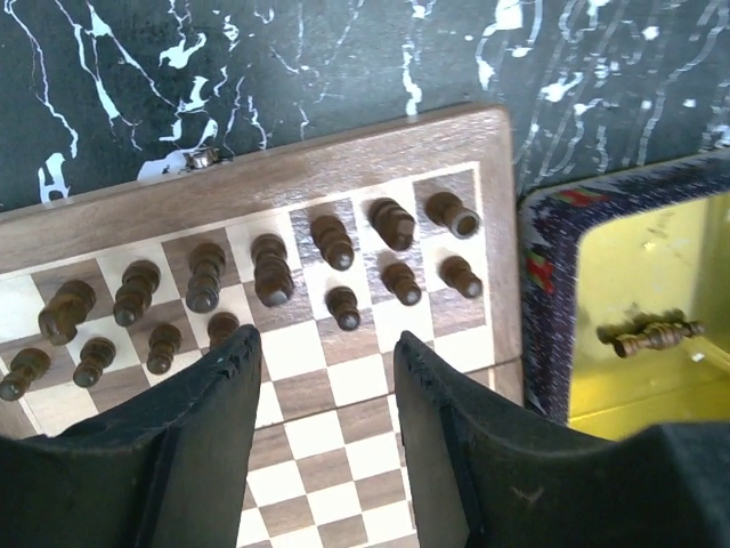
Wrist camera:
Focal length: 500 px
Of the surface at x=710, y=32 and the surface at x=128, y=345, the surface at x=128, y=345 is higher.
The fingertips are 0.123 meters off the table.
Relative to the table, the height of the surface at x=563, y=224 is 0.042 meters.
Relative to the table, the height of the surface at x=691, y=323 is 0.015 meters.
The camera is 0.252 meters above the table.
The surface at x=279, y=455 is 0.025 meters above the table.
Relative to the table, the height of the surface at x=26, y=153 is 0.000 meters.
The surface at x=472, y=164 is 0.025 meters above the table.
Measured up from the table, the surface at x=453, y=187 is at 0.025 meters.
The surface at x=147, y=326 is 0.025 meters above the table.
